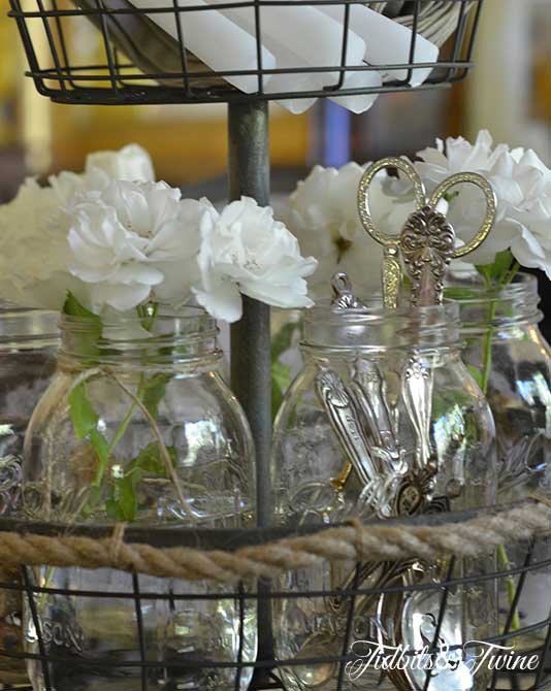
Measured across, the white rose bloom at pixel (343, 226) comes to 6.5 cm.
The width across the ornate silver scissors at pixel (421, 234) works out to 6.2 cm.
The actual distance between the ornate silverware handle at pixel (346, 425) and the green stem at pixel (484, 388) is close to 11.2 cm.
